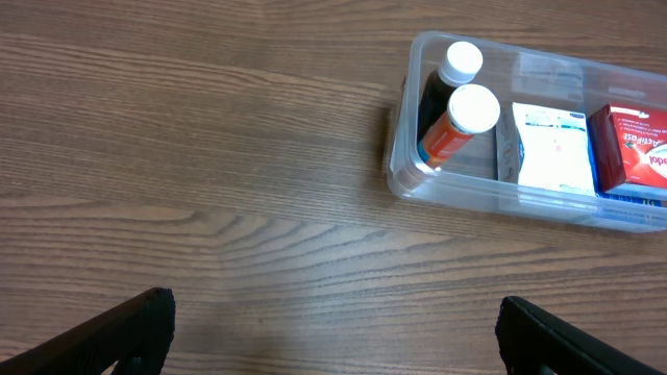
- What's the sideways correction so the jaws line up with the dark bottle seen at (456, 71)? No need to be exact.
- 9cm right to line up with the dark bottle seen at (456, 71).
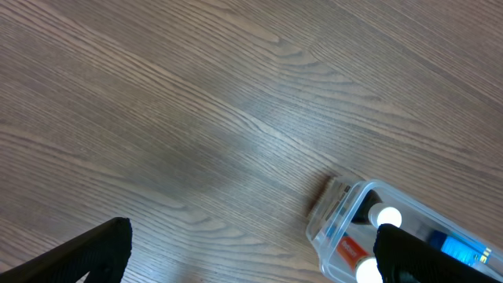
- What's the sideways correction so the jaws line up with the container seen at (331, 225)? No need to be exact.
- 10cm right to line up with the container seen at (331, 225).
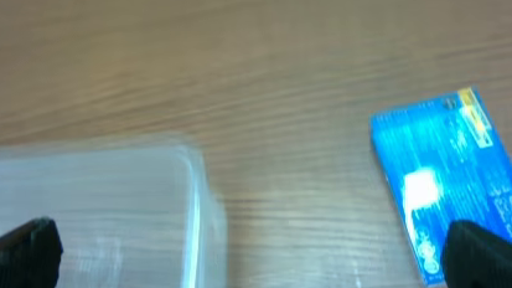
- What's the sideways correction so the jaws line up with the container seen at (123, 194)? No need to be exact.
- 11cm left to line up with the container seen at (123, 194).
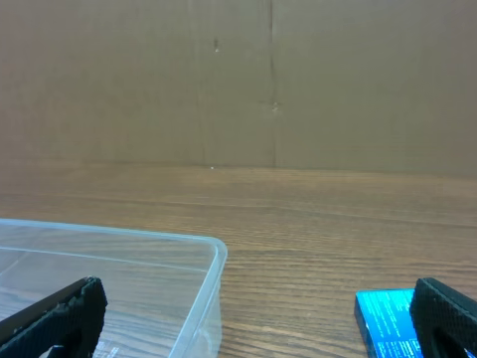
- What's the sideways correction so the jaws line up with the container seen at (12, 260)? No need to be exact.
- 25cm left to line up with the container seen at (12, 260).
